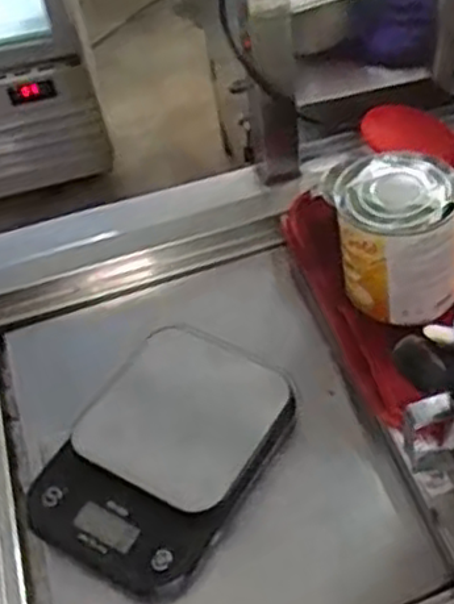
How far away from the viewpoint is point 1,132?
194.5 cm

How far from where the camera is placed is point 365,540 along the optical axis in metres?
0.632

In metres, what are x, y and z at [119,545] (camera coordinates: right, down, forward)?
(-0.076, 0.173, 0.629)

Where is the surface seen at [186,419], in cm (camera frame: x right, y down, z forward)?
(-3.0, 8.9, 66.4)

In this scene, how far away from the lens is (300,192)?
0.817m

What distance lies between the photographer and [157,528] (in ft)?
2.051

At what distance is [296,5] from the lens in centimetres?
87.7

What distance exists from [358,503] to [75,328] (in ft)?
1.029

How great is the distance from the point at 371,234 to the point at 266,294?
17.5 cm

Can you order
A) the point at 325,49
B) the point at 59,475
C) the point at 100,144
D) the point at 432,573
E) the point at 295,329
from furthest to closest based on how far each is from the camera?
1. the point at 100,144
2. the point at 325,49
3. the point at 295,329
4. the point at 59,475
5. the point at 432,573

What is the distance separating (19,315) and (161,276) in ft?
0.437

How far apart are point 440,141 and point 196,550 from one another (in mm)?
473

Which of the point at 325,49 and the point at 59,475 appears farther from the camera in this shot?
the point at 325,49

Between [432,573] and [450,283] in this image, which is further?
[450,283]

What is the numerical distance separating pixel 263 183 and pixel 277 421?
0.279 m

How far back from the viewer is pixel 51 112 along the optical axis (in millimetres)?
1933

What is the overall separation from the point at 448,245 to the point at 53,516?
35.8cm

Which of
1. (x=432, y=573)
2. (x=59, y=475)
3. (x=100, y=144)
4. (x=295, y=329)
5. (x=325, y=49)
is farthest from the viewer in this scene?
(x=100, y=144)

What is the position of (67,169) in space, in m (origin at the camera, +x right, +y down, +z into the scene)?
(-0.380, -0.321, 2.055)

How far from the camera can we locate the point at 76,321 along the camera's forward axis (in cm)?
80.7

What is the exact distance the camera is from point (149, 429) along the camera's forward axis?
66.1cm

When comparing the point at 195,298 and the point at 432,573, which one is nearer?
the point at 432,573

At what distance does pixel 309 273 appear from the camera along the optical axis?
0.774 metres
